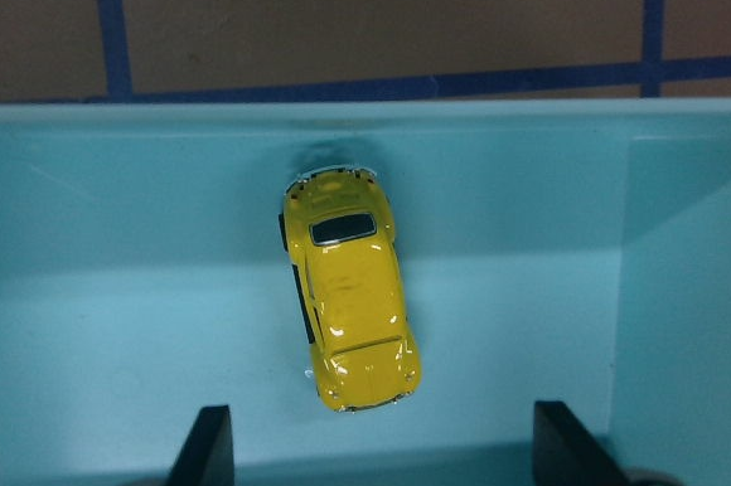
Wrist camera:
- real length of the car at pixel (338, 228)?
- approximately 9.5 cm
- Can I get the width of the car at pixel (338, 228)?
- approximately 3.8 cm
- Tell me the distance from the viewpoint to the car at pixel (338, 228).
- approximately 21.5 cm
